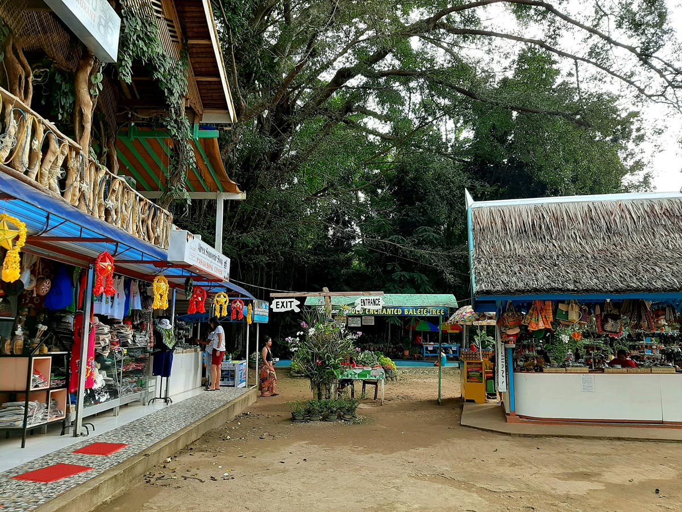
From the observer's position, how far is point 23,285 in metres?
5.51

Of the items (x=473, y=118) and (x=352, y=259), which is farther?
(x=352, y=259)

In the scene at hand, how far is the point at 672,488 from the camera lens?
5.09 metres

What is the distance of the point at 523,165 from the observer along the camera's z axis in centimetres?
2102

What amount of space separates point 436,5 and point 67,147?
472 inches

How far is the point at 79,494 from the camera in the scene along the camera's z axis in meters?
3.97

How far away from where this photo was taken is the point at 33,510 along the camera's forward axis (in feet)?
11.6

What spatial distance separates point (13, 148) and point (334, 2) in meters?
8.83

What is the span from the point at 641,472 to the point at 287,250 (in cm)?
1183

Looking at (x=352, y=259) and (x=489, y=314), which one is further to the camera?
(x=352, y=259)

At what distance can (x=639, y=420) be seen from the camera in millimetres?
7977

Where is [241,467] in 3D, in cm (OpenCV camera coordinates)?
(-116, 246, 573)

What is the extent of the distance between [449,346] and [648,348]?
11.5 metres

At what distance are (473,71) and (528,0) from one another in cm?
238

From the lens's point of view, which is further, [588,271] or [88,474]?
[588,271]

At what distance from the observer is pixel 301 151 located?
45.4 ft

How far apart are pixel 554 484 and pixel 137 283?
256 inches

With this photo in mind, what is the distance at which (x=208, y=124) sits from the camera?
10.0 meters

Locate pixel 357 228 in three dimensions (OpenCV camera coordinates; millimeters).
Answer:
(708, -1180, 21531)

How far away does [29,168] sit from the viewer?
425 centimetres

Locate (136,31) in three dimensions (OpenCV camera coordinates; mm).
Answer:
(-2606, -2859, 6266)

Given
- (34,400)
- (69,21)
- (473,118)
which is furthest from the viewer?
(473,118)

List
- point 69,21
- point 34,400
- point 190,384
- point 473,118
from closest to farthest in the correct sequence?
point 69,21, point 34,400, point 190,384, point 473,118
